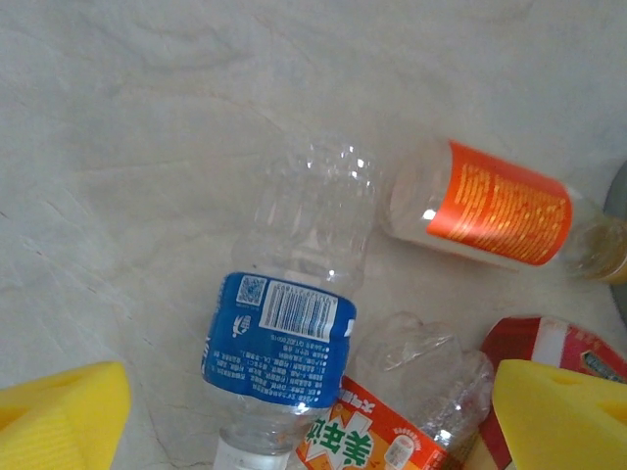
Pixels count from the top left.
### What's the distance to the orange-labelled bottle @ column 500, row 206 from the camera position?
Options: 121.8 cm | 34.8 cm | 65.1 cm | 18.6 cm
18.6 cm

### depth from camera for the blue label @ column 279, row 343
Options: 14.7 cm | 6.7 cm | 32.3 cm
14.7 cm

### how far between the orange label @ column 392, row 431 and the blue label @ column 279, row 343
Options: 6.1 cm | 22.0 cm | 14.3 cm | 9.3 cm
6.1 cm

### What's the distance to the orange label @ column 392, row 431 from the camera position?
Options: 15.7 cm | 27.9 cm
15.7 cm

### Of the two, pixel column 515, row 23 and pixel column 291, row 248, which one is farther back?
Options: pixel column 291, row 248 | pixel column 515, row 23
pixel column 515, row 23

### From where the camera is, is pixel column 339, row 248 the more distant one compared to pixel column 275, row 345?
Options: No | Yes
Yes

